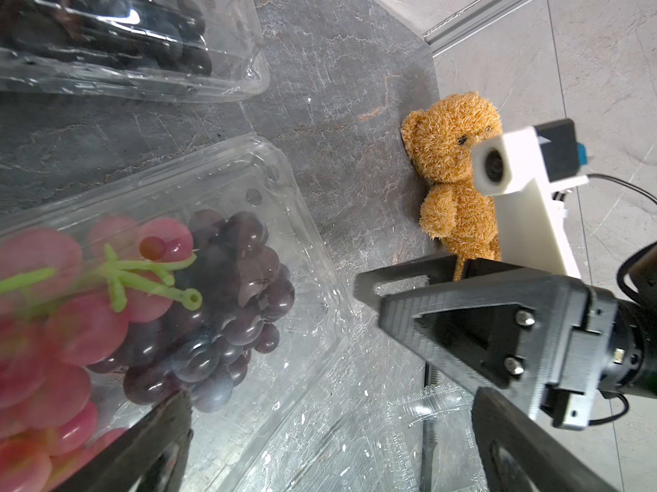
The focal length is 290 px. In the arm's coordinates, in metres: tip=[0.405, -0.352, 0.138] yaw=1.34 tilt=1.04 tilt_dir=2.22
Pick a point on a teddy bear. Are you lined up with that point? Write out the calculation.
Teddy bear: at (440, 132)
Going straight down, the gripper lands at: (188, 374)
Offset right in the image ≈ 0.262 m
Offset up in the image ≈ 0.259 m
Image right, in the arm's axes = (cos(yaw), sin(yaw)) = (cos(1.34), sin(1.34)) = (0.229, 0.973)
Image up, in the arm's axes = (-sin(yaw), cos(yaw)) = (-0.973, 0.229)
Move = offset right × image right + offset up × image up = 0.262 × (0.229, 0.973) + 0.259 × (-0.973, 0.229) = (-0.192, 0.314) m
Goal = tip + move = (0.405, -0.352) + (-0.192, 0.314) = (0.213, -0.038) m
Length of the move = √((-0.192)² + 0.314²) = 0.368 m
Lined up (within 0.02 m)? 0.368 ≥ 0.02, so no
